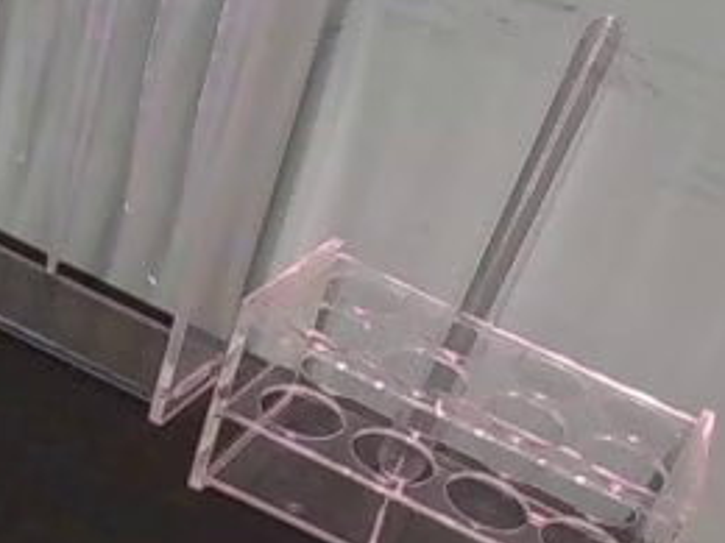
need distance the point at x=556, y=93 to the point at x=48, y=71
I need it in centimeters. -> 20.6 centimeters
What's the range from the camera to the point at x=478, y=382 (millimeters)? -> 419 millimeters
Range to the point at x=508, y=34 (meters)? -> 0.385 meters
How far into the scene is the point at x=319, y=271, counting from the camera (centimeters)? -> 40.2 centimeters
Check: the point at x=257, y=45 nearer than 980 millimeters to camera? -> Yes
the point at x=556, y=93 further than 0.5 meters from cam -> No
